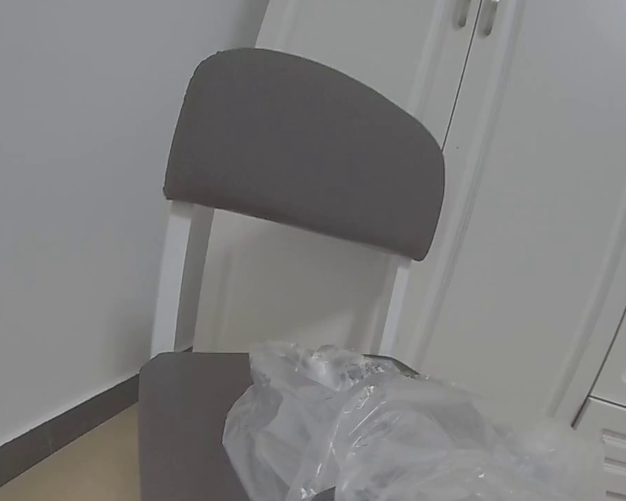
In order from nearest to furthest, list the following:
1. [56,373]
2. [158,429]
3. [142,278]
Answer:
1. [158,429]
2. [56,373]
3. [142,278]

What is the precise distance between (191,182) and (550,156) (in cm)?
54.5

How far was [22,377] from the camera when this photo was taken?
56.3 cm

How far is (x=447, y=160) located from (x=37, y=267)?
0.743 meters

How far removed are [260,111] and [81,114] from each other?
419mm

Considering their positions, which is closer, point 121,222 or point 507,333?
point 507,333

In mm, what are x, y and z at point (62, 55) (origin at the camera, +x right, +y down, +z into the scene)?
(-416, -335, 511)

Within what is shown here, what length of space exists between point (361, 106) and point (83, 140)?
509mm

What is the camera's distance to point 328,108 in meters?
0.436

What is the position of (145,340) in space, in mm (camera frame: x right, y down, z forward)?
(-452, 227, 904)

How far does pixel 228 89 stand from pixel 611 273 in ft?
2.106

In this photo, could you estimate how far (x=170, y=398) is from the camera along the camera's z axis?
0.298 meters

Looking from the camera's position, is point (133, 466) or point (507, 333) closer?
point (507, 333)

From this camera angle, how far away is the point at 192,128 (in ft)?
1.211

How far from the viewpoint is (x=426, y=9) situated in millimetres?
575

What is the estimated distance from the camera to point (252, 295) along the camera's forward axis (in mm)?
707

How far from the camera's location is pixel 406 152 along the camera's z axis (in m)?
0.498

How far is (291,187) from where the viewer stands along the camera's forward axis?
0.425 m

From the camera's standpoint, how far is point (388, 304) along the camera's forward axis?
0.551 metres

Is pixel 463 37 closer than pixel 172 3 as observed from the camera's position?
Yes

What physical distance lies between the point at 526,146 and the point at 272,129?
418 mm

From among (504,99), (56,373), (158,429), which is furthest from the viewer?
(56,373)

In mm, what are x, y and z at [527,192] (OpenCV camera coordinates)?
(352, -107, 541)
